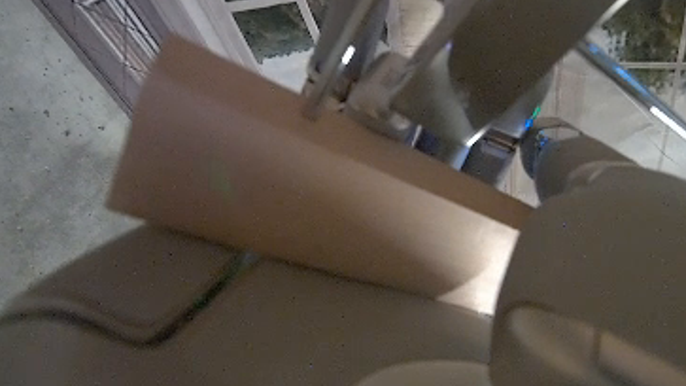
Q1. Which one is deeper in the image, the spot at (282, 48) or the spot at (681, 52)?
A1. the spot at (282, 48)

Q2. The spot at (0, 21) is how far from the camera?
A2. 0.567 meters

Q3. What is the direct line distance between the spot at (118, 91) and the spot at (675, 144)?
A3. 0.623 meters

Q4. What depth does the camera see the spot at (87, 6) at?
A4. 0.478 meters

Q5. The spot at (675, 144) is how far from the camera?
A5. 0.352 meters

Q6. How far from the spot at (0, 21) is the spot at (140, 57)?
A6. 0.181 meters

